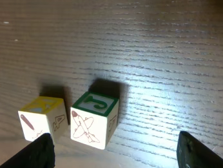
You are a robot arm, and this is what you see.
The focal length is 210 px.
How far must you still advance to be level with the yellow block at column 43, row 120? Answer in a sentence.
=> Projected onto the approach axis, the distance from the fingertips to the yellow block at column 43, row 120 comes to 67mm.
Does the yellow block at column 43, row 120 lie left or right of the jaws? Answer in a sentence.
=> The lateral correction needed for the yellow block at column 43, row 120 is to the left.
